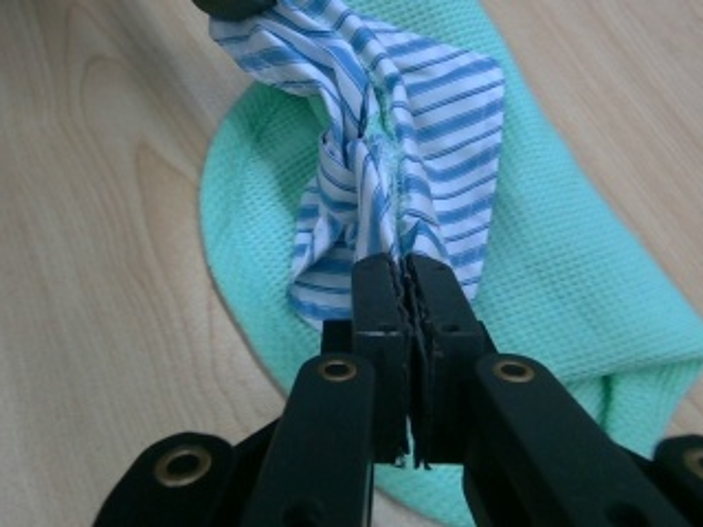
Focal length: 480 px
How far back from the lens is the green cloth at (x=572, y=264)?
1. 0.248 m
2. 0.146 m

2

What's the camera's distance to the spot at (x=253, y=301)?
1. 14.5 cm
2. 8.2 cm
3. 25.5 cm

1

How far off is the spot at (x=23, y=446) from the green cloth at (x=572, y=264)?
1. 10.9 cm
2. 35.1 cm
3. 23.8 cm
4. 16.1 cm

4

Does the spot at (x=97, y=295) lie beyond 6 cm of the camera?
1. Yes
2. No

1

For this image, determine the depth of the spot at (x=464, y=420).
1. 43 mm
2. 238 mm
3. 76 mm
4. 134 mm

3

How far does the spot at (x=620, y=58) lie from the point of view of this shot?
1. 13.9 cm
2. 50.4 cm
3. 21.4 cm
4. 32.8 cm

3

